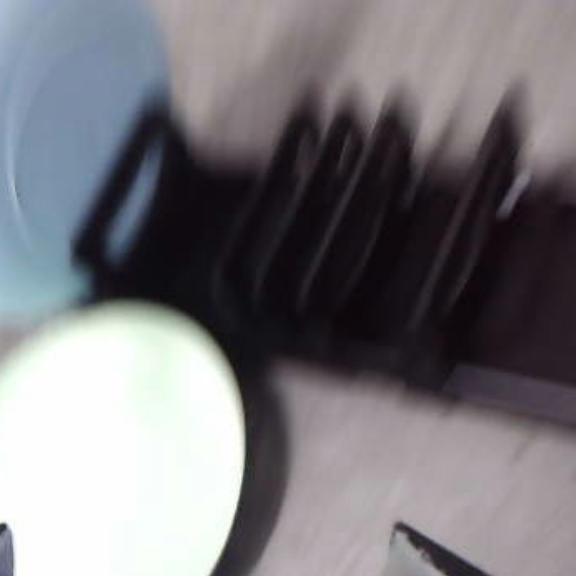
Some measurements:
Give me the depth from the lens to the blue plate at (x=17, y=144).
Approx. 13.0 inches.

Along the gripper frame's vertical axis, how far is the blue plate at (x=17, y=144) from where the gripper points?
Up: 2.2 inches.

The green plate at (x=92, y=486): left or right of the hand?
Left.

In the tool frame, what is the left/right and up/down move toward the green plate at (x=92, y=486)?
Left: 2.4 inches, then down: 5.0 inches.

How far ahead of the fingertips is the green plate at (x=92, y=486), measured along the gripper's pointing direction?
Approx. 10.1 inches.

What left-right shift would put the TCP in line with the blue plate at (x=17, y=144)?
Left: 3.2 inches.

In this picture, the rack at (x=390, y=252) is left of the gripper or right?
Right.

